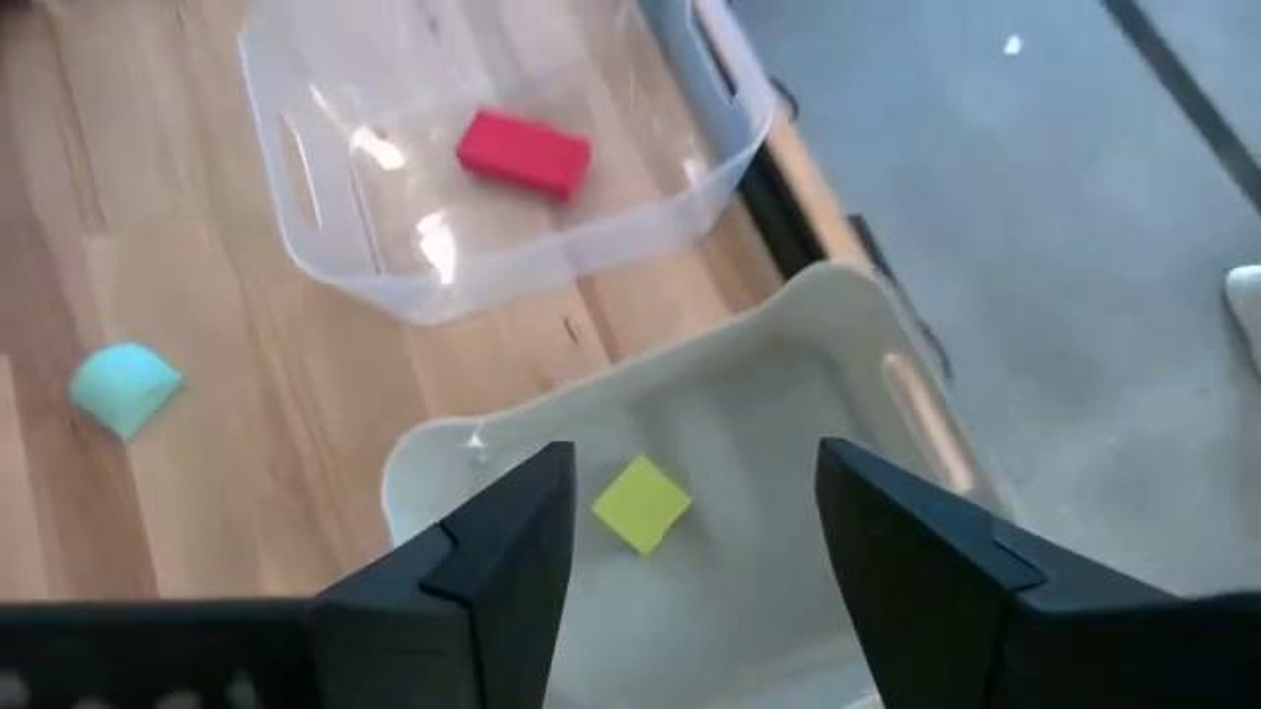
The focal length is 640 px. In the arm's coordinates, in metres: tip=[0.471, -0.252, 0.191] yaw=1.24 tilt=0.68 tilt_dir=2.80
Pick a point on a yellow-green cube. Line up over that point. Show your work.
Yellow-green cube: at (641, 505)
Spot straight below the gripper: (665, 525)
Error right in the picture ≈ -0.011 m
Error up in the picture ≈ 0.009 m
Picture right, in the arm's axes = (cos(yaw), sin(yaw)) = (cos(1.24), sin(1.24)) = (0.325, 0.946)
Picture up, in the arm's axes = (-sin(yaw), cos(yaw)) = (-0.946, 0.325)
Move = error right * picture right + error up * picture up = -0.011 * (0.325, 0.946) + 0.009 * (-0.946, 0.325) = (-0.012, -0.007) m
Target = tip + move = (0.471, -0.252) + (-0.012, -0.007) = (0.459, -0.259) m
Length of the move = sqrt((-0.012)^2 + (-0.007)^2) = 0.014 m
Lined up already (within 0.02 m)? 0.014 < 0.02, so yes
